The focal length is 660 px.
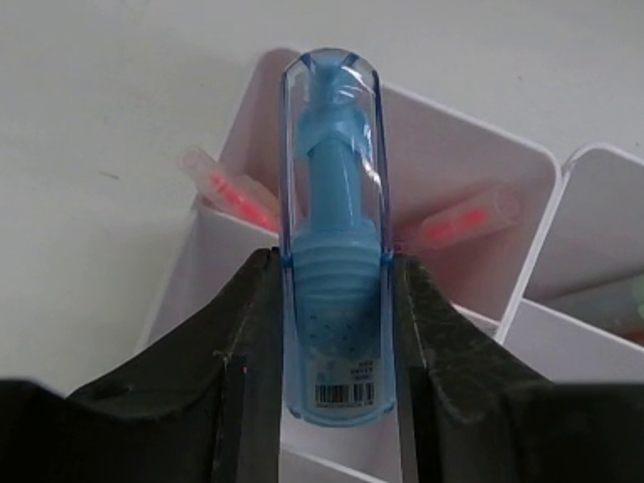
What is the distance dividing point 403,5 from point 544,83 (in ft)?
0.299

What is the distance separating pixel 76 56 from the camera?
0.323m

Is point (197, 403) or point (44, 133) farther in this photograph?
point (44, 133)

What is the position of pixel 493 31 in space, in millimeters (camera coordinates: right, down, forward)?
(99, -121, 365)

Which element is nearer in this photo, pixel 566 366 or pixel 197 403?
pixel 197 403

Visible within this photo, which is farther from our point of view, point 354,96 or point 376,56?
point 376,56

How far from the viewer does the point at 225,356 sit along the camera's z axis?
3.54 inches

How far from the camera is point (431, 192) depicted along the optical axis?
0.216 m

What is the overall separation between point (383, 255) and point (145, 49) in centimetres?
24.3

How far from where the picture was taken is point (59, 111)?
31.3 centimetres

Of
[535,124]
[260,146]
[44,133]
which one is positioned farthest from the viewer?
[535,124]

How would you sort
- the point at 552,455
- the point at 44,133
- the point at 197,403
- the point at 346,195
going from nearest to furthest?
1. the point at 552,455
2. the point at 197,403
3. the point at 346,195
4. the point at 44,133

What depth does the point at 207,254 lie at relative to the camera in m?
0.202

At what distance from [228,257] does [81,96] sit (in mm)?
159

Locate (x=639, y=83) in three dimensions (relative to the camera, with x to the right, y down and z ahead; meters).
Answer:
(0.187, -0.093, 0.367)

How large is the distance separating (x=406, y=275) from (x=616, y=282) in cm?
15.2

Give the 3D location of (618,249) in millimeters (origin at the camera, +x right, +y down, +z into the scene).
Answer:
(105, 3, 225)

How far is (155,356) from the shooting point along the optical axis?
91mm

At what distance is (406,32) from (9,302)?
23.7 centimetres

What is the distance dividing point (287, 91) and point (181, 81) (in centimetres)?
20.9

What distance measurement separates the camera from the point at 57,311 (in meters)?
0.283

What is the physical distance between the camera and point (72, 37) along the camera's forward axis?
32.6cm

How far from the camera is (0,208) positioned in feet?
0.964
